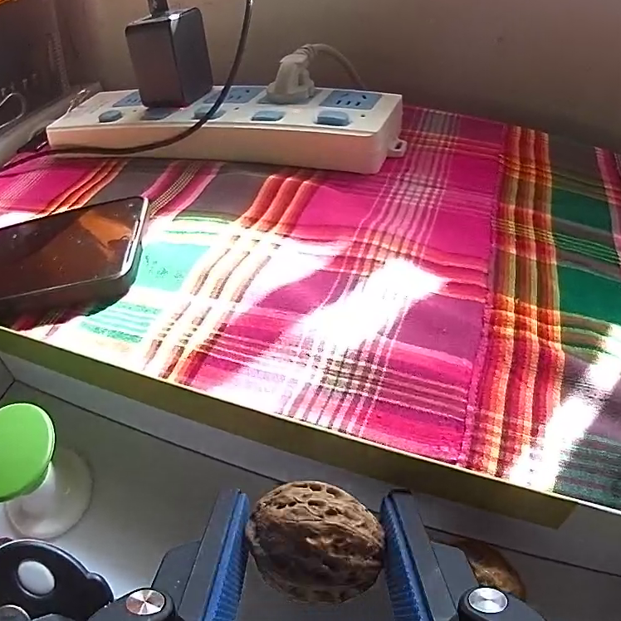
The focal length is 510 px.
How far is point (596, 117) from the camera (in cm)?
31.4
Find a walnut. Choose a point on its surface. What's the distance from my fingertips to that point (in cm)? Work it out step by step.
Where the fingertips would meet: at (313, 517), depth: about 12.9 cm
Walnut: at (315, 544), depth: about 10.2 cm
Ahead = object depth - fingertip depth = 10.2 - 12.9 = -2.7 cm
Right of the fingertips: about 0.0 cm
Down from the fingertips: about -0.2 cm
Distance = sqrt(ahead^2 + right^2 + down^2) = sqrt((-2.7)^2 + 0.0^2 + (-0.2)^2) = 2.7 cm
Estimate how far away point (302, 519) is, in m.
0.104
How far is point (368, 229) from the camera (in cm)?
23.2
